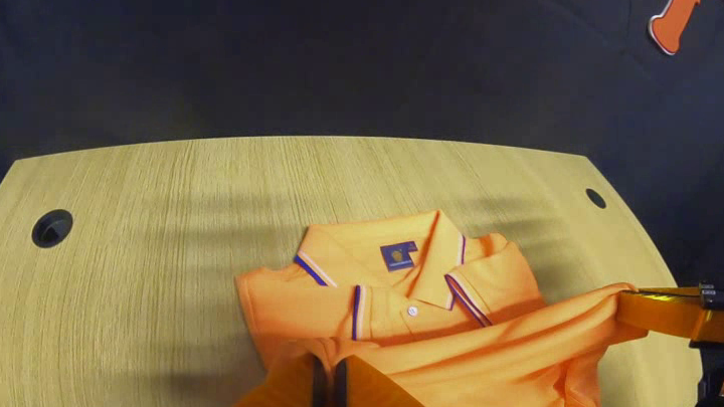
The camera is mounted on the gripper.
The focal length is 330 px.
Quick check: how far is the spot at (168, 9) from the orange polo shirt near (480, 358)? 17.0 inches.
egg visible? No.
